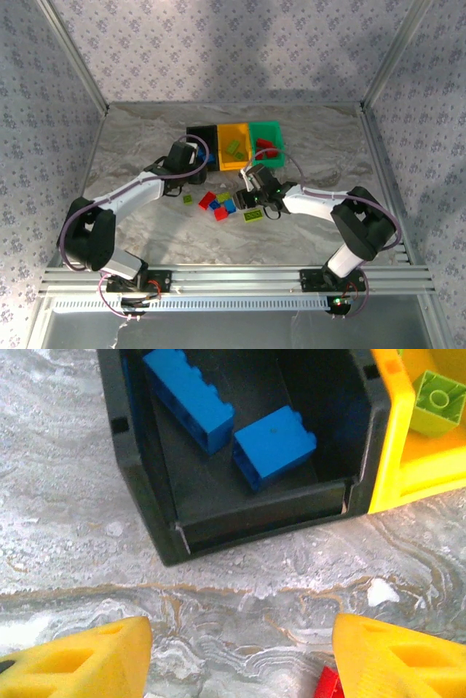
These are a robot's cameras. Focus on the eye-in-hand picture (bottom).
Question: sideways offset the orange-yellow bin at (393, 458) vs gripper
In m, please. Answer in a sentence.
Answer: The sideways correction needed to align the end effector with the orange-yellow bin at (393, 458) is 0.077 m right.

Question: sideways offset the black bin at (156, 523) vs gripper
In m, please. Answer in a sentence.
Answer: The sideways correction needed to align the end effector with the black bin at (156, 523) is 0.039 m left.

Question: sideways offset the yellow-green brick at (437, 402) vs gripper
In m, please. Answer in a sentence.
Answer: The sideways correction needed to align the end effector with the yellow-green brick at (437, 402) is 0.134 m right.

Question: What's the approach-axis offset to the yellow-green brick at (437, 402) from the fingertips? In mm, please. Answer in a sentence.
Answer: Only counting the approach direction, the yellow-green brick at (437, 402) is forward of the fingertip plane by 143 mm.

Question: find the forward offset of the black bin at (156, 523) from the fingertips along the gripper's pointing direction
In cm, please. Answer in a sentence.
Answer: The approach depth from the fingertips to the black bin at (156, 523) is about 5.1 cm.

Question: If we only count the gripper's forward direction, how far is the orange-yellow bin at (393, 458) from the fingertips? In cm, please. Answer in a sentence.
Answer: The remaining forward travel before the fingers are even with the orange-yellow bin at (393, 458) is 7.5 cm.

